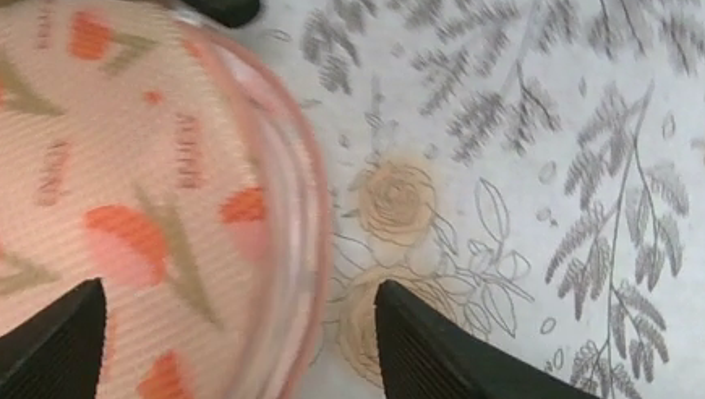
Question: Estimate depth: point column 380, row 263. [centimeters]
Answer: 23.6 centimeters.

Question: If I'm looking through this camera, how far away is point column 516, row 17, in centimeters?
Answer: 23.9 centimeters.

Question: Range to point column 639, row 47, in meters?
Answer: 0.231 meters.

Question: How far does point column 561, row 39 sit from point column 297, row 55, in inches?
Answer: 3.5 inches.

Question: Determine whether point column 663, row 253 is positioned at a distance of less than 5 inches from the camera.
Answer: No.

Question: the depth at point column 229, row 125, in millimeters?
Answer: 197 millimeters.

